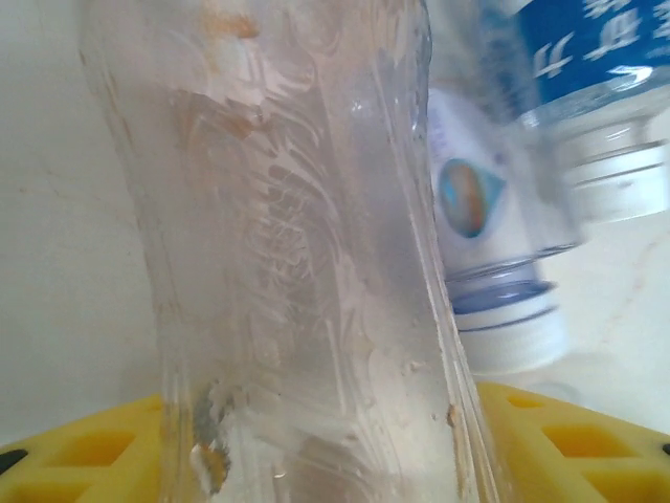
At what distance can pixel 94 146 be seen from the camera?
12.2cm

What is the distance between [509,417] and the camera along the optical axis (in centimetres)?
7.3

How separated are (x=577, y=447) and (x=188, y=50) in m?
0.138

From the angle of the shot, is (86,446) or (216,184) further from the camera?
(216,184)

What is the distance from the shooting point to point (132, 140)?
0.124 m

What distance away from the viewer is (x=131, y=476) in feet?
0.190

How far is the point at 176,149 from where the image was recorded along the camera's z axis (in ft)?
0.401

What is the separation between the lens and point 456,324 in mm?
113

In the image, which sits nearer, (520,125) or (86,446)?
(86,446)

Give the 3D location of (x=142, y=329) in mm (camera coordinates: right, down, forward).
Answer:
(-56, 23, 119)

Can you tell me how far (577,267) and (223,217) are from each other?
14.1 centimetres

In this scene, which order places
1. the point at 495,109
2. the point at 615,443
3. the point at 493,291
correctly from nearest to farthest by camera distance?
the point at 615,443 → the point at 493,291 → the point at 495,109

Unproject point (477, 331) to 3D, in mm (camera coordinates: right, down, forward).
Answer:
(38, 21, 109)

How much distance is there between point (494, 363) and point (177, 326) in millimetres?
89

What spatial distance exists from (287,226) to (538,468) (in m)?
0.081

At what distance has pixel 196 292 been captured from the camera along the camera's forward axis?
0.117 metres

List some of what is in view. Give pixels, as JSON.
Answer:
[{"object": "clear ribbed bottle", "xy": [304, 262]}]

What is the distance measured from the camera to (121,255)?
0.120 metres
